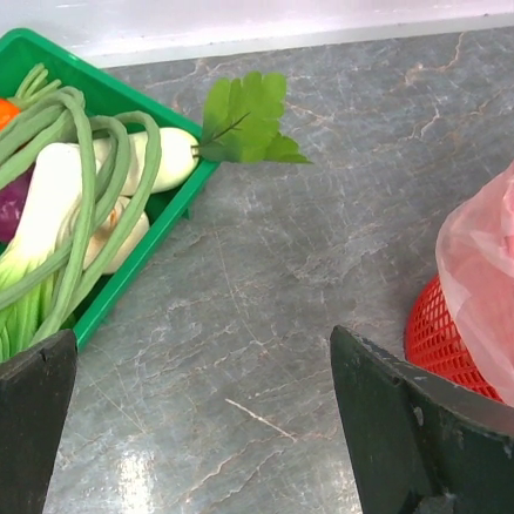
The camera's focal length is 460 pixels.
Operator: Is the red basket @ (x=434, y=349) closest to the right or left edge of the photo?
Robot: Right.
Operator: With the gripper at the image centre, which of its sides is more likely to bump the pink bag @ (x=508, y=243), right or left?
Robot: Right.
